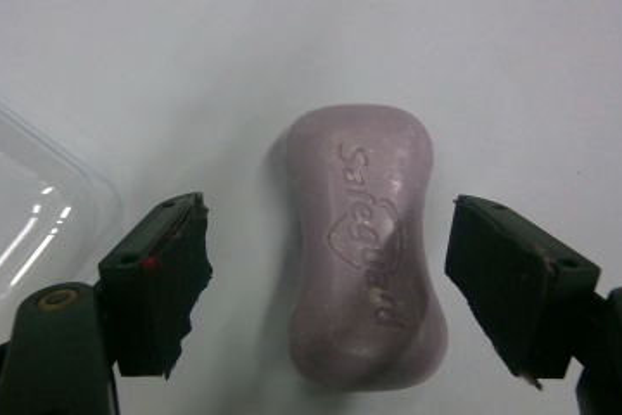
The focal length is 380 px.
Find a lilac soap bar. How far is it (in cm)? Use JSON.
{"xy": [368, 324], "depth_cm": 10.8}
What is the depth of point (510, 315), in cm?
7.6
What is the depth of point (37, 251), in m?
0.145
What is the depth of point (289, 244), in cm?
14.6
